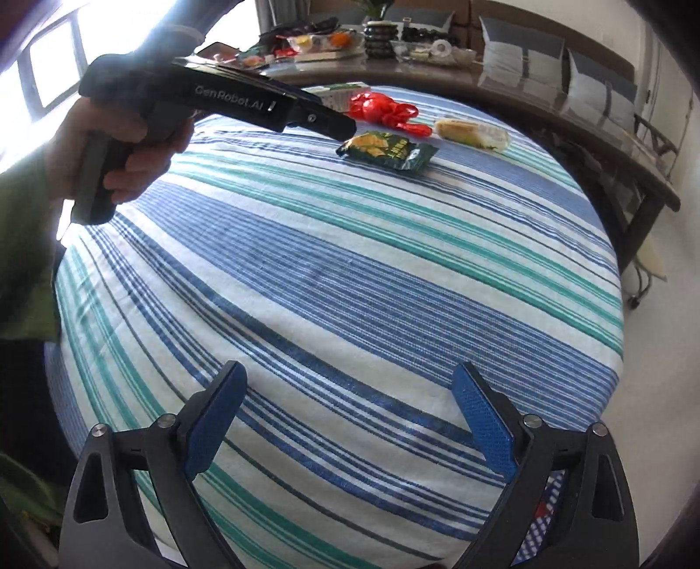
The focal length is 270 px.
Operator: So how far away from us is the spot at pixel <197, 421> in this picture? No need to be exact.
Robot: 3 in, roughly.
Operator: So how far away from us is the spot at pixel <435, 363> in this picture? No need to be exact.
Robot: 5 in, roughly.
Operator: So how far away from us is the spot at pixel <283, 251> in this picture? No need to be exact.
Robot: 7 in, roughly.
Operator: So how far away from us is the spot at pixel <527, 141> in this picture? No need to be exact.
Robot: 11 in, roughly.
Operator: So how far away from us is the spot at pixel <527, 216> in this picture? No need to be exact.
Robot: 7 in, roughly.
